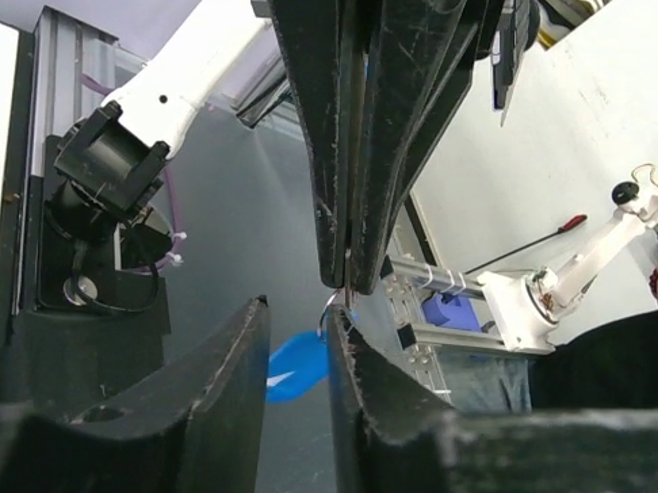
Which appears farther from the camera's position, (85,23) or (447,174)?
(447,174)

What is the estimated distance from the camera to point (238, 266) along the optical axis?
0.645 metres

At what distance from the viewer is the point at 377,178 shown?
129 mm

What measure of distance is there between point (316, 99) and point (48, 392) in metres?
0.404

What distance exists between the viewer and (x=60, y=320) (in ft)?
1.502

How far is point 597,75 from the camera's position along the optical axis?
2.222 m

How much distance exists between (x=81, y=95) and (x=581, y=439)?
67.6 centimetres

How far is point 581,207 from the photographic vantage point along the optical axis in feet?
7.167

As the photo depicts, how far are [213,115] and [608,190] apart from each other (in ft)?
6.099

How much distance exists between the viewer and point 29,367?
0.422 meters

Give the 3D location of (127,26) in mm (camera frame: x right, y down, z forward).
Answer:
(-261, -285, 679)

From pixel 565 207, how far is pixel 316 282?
1815mm

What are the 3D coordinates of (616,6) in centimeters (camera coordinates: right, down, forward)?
(118.2, -98.8, 220.7)

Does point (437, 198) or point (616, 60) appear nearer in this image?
point (616, 60)

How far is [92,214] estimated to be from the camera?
479 mm

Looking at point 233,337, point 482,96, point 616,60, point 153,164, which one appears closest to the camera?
point 233,337

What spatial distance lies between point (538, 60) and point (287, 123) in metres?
1.943

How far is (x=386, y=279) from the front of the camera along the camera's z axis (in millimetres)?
829

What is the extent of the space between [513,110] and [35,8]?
87.39 inches

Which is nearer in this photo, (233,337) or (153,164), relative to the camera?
(233,337)

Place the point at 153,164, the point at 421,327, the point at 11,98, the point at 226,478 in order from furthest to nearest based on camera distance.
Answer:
1. the point at 421,327
2. the point at 11,98
3. the point at 153,164
4. the point at 226,478

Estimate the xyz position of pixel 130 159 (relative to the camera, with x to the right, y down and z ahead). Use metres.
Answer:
(-0.159, -0.070, 0.421)

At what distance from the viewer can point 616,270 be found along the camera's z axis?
2.048 m
